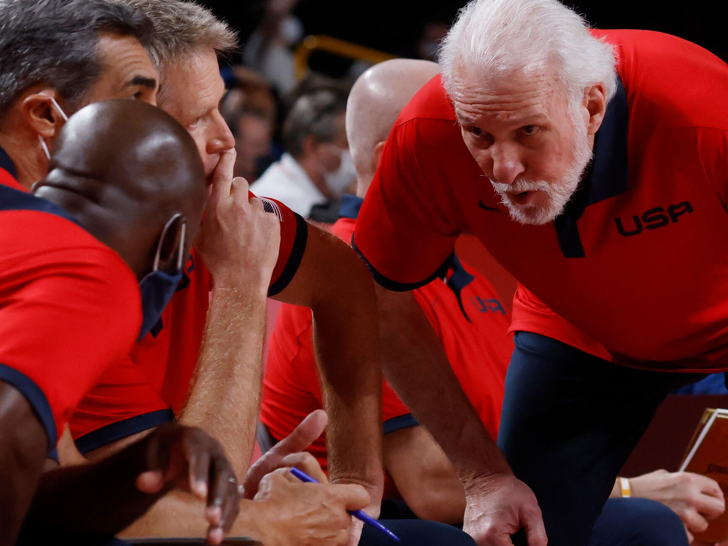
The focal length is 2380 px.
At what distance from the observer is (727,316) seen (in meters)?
4.16

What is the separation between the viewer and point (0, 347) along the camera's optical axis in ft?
7.05

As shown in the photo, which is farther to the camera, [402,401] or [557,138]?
[402,401]

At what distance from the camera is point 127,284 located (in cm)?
240

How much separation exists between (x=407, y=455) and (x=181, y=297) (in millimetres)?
878

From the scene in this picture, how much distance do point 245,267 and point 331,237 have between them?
0.73 metres

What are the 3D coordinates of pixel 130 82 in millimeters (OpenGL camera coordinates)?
(-359, 293, -3659)

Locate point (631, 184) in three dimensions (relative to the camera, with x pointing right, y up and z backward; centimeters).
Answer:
(44, 15, -395)

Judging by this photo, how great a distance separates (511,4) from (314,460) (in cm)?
82

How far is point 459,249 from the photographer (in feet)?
18.9

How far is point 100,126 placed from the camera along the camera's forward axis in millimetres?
2730

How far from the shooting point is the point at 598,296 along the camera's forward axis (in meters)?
4.19

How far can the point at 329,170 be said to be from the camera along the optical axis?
37.2ft

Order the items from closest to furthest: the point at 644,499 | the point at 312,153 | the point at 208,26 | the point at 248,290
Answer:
the point at 248,290 → the point at 208,26 → the point at 644,499 → the point at 312,153

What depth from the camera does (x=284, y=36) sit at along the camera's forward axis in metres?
17.7

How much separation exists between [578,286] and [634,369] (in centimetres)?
40

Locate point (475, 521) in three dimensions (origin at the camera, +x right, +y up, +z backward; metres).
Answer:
(0.21, -0.46, -4.39)

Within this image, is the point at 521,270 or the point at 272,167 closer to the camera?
the point at 521,270

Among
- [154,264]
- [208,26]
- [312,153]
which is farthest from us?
[312,153]

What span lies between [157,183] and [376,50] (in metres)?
20.3

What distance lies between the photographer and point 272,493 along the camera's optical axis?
3.37 metres

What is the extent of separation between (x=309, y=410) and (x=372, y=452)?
679 mm

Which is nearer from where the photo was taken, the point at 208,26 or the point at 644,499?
the point at 208,26
